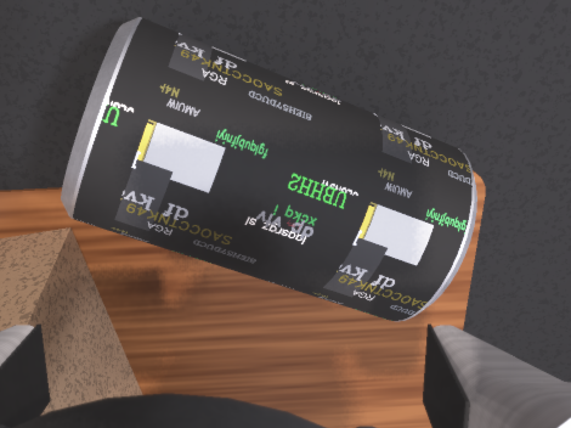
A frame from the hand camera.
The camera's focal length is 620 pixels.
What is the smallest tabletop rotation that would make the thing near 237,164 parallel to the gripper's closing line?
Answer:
~24 deg.
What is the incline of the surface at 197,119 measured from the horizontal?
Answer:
~41 deg.
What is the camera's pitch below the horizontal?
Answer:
~57 deg.
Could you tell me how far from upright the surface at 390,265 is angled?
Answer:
~84 deg.
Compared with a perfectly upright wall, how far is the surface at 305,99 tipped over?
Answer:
~8 deg.
